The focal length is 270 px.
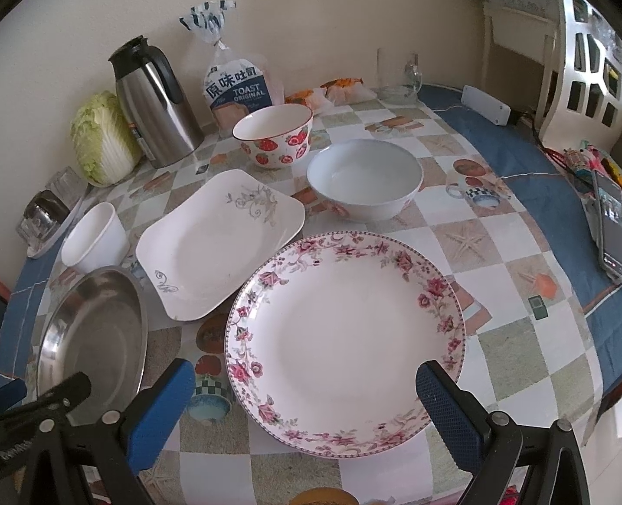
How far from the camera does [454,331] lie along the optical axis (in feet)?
0.550

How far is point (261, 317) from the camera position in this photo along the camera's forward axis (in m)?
0.214

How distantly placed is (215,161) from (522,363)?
48.9 cm

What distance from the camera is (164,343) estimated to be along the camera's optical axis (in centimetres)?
22.2

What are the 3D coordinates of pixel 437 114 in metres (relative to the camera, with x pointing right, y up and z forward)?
(0.240, 0.269, 0.417)

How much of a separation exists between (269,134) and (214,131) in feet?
0.658

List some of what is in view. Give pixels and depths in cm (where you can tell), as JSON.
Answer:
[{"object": "cream wall", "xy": [319, 24]}, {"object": "floral plate", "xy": [346, 337], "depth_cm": 19.9}, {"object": "white chair", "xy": [581, 85]}, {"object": "round desk", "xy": [511, 288], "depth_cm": 20.2}]

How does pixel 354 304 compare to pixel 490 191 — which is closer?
pixel 354 304

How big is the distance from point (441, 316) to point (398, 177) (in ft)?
0.497

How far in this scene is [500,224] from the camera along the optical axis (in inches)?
9.76

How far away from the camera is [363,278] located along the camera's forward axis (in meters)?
0.227

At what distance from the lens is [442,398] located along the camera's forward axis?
0.074 m

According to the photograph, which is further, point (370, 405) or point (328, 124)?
point (328, 124)

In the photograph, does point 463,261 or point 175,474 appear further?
point 463,261

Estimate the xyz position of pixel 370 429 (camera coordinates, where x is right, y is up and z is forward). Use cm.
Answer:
(4.2, -11.8, 14.8)

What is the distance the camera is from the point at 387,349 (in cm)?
18.8

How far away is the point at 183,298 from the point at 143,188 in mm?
316

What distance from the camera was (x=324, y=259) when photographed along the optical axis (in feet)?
0.780
